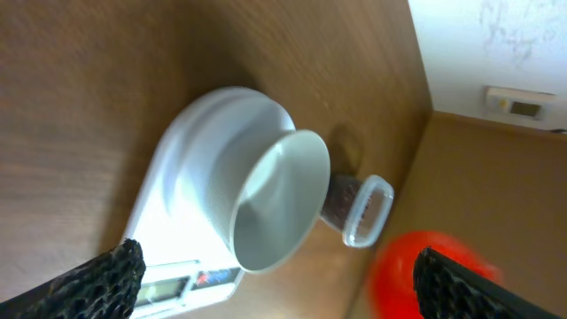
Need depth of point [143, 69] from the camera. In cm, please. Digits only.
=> 19.7
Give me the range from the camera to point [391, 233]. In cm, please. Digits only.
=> 85.6
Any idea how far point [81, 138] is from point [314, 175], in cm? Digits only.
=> 18.5
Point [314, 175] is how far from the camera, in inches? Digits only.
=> 10.7
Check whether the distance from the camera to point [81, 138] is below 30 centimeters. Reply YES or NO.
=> YES
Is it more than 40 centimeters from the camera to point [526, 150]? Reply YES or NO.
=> YES
